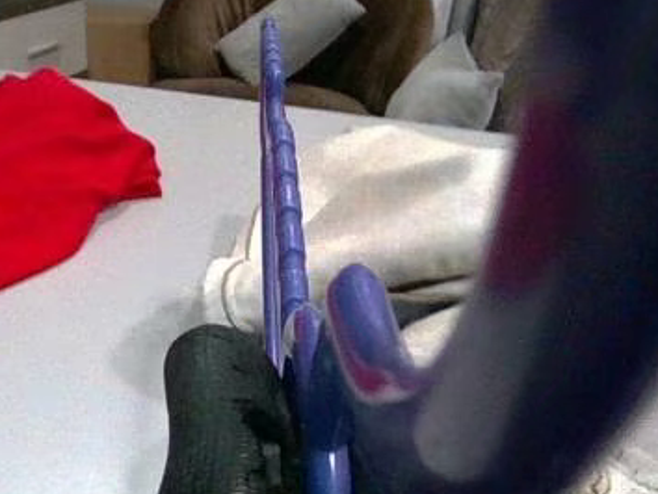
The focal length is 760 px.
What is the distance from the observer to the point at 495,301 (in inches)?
2.74

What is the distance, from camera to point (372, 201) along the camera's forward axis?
354mm

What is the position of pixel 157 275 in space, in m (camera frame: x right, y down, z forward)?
(-0.092, 0.016, 0.399)

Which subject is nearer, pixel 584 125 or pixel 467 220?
pixel 584 125

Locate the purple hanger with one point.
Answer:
(298,288)

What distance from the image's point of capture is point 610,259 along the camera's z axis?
2.62 inches

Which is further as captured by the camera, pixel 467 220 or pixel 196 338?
pixel 467 220

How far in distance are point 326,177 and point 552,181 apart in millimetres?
387

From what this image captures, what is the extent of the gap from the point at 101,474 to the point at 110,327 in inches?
4.01

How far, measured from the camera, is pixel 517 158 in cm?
7.2

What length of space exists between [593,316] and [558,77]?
2.1 cm

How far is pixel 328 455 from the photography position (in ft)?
0.241

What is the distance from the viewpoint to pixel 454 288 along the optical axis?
0.304m

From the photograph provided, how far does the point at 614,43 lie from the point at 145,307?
324 mm

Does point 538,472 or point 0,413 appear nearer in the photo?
point 538,472

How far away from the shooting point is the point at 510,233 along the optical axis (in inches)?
2.76

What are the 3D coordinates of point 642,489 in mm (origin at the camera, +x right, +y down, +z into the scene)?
(94, 74, 236)

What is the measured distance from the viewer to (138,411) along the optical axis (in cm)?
29.3
